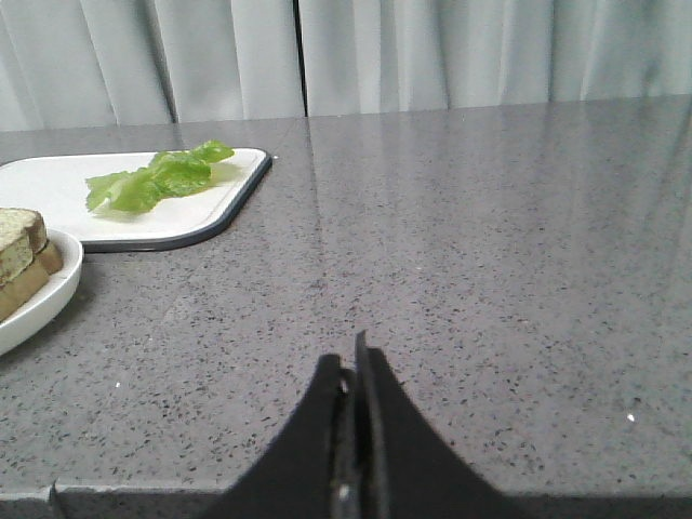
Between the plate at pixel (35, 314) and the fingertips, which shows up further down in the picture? the fingertips
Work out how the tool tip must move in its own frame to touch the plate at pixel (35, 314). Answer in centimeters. left: 16.6 cm, down: 6.1 cm and forward: 15.3 cm
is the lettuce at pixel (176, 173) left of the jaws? yes
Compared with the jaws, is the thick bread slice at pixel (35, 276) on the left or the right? left
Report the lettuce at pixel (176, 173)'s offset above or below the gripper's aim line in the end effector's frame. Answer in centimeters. down: 3.5 cm
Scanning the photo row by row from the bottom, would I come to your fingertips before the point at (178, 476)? no
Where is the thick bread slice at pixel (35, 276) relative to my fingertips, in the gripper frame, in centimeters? left: 19.5 cm, down: 6.3 cm and forward: 20.6 cm
